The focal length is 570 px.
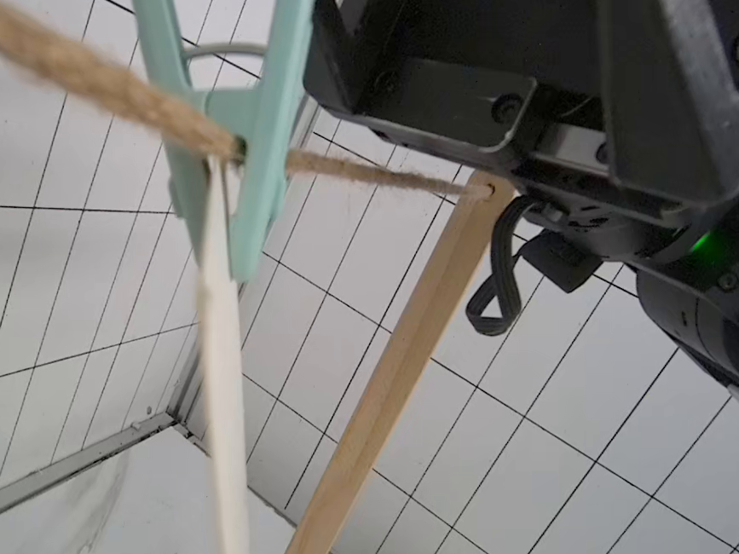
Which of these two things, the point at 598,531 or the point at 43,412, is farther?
the point at 598,531

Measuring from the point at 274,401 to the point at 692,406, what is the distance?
45.8cm

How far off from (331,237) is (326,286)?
0.06 metres

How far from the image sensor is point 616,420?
677mm

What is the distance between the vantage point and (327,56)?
16.9 centimetres

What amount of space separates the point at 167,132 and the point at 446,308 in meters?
0.30

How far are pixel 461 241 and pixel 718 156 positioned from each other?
9.04 inches

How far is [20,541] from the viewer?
0.46 m

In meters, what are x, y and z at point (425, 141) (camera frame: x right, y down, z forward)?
(0.014, -0.037, 0.179)

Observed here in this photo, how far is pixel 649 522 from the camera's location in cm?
67.9

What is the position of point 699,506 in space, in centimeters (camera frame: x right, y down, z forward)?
(31.6, 21.8, 66.5)

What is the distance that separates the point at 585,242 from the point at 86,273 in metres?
0.42

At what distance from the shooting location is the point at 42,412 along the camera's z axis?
0.52m

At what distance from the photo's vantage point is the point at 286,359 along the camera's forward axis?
0.77 meters

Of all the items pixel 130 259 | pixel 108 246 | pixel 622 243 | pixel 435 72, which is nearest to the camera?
pixel 435 72

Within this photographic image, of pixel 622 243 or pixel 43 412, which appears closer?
pixel 622 243

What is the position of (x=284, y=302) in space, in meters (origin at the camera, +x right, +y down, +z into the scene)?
(-0.117, 0.033, 0.767)

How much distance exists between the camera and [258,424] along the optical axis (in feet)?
2.61

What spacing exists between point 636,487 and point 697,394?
4.27 inches

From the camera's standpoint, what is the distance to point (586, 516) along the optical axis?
693mm

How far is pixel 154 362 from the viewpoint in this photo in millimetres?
693

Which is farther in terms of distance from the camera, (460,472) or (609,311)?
(460,472)

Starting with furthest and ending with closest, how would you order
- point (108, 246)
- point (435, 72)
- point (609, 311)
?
point (609, 311)
point (108, 246)
point (435, 72)
